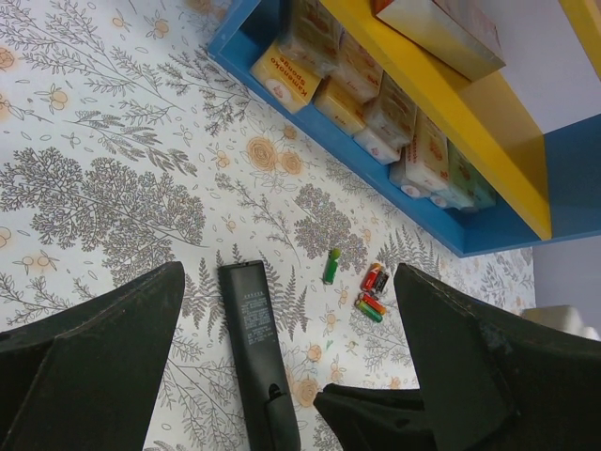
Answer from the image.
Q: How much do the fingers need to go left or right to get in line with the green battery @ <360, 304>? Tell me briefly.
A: Probably 3 inches to the right.
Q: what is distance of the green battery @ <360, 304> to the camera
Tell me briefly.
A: Maybe 17 inches.
